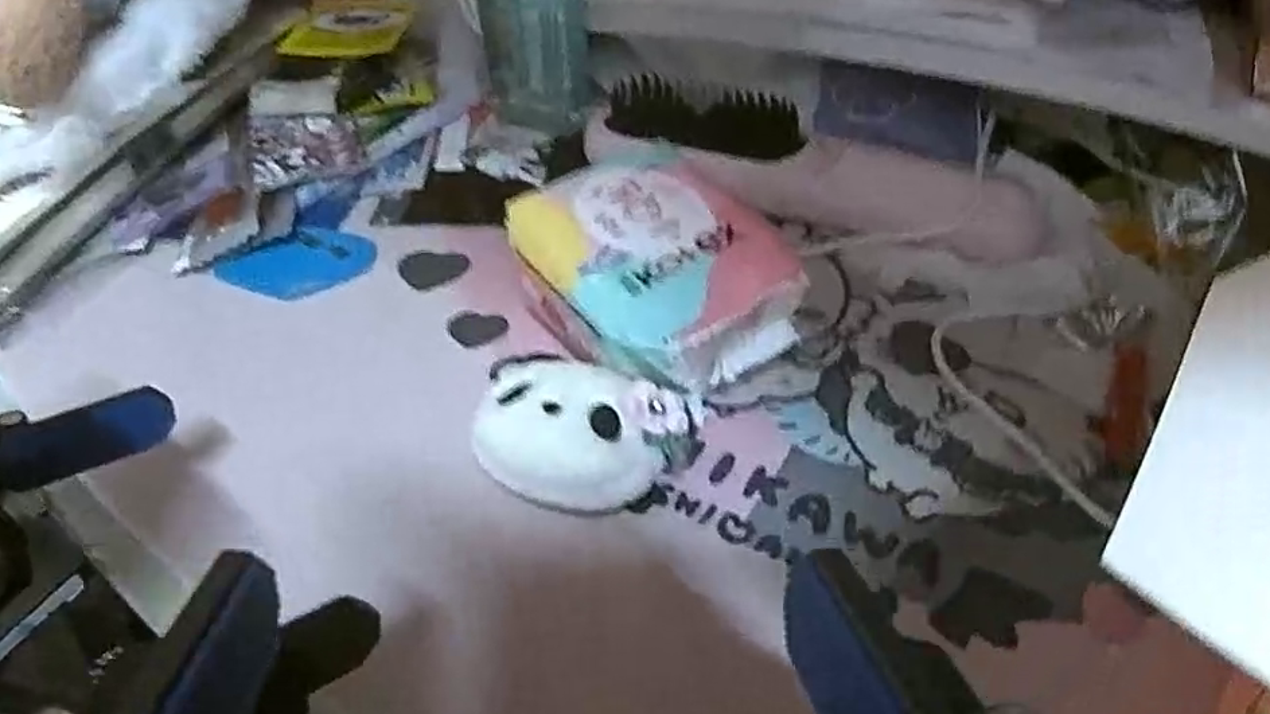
Is the white round panda puff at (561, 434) too wide for a parallel gripper with a 6 cm stroke?
[a] Yes
[b] No
Answer: b
Which direction in the image, down or up, should the tissue pack be moved toward the white round panda puff?
[a] up
[b] down
Answer: b
